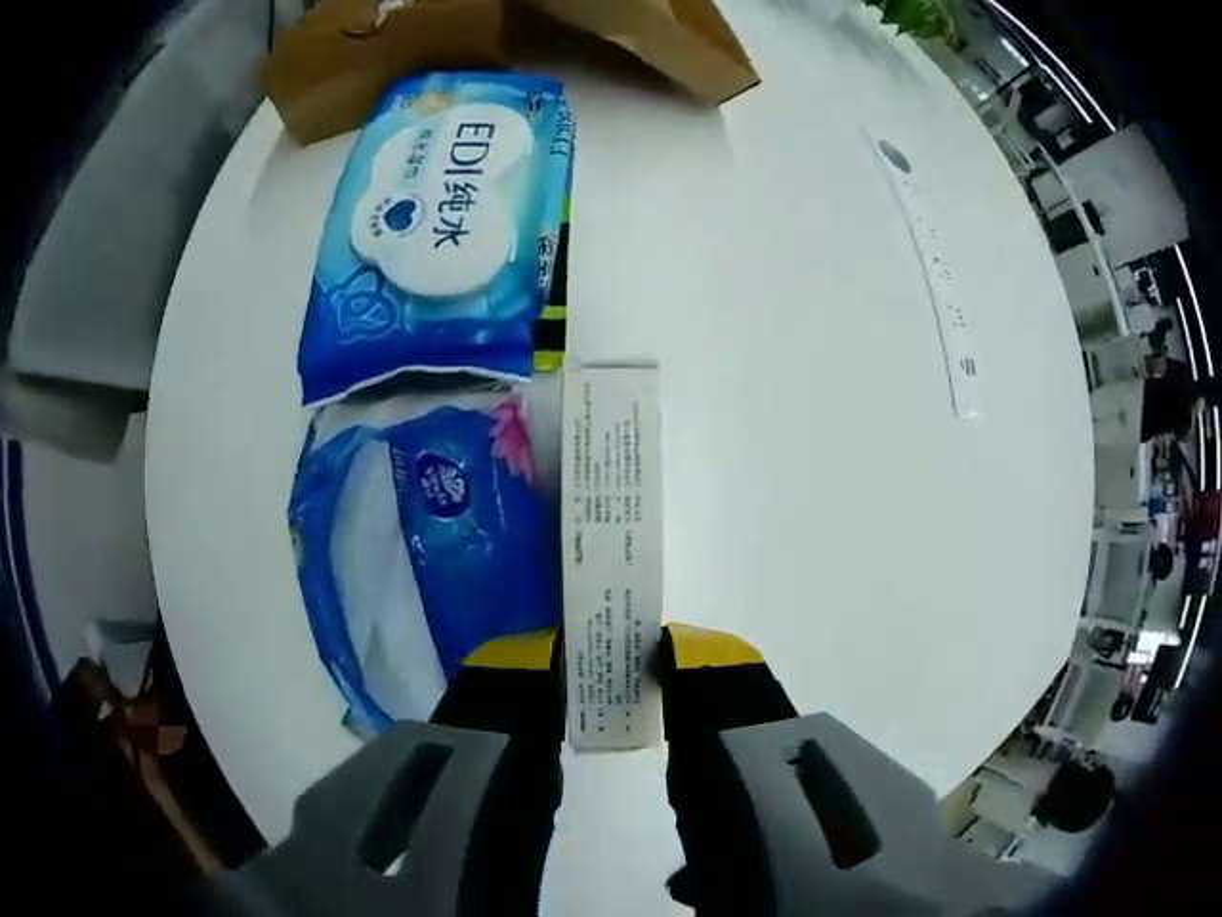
[INFO] width across the slim white carton located at 611,547: 2.7 cm.
[INFO] distance camera to the slim white carton located at 611,547: 10.3 cm.
